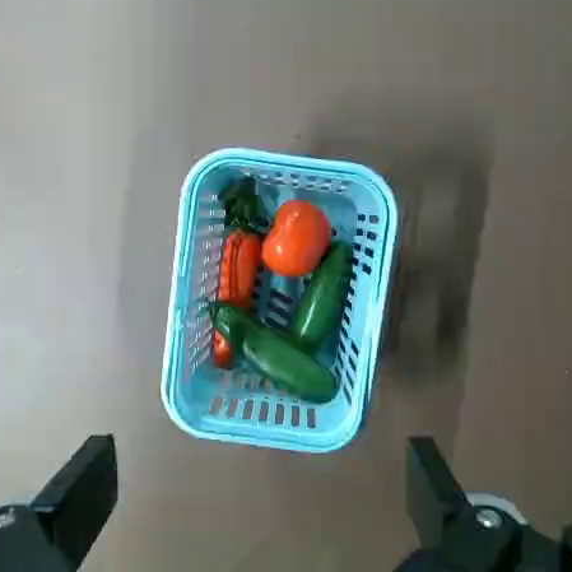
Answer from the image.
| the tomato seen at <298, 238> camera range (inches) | 20.7 |
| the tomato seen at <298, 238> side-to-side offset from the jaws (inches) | 0.6 to the right |
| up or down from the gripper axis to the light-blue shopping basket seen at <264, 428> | down |
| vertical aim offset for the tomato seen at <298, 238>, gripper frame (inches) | 1.7 up |
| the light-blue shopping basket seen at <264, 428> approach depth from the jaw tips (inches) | 12.1 |
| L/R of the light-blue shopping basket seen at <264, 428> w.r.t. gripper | left |
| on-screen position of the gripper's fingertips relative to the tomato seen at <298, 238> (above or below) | below |
